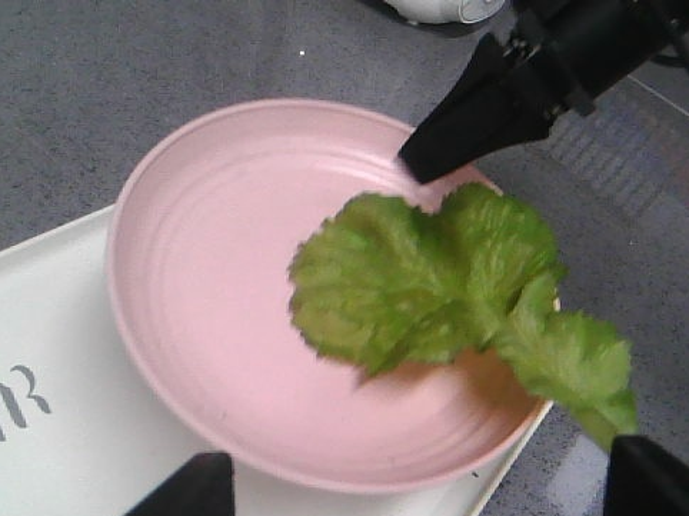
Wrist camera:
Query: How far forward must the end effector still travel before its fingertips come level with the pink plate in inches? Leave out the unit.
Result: 9.0
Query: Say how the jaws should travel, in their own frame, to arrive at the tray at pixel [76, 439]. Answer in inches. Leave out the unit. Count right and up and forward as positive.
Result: [-5.8, -3.8, 6.9]
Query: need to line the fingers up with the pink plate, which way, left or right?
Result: left
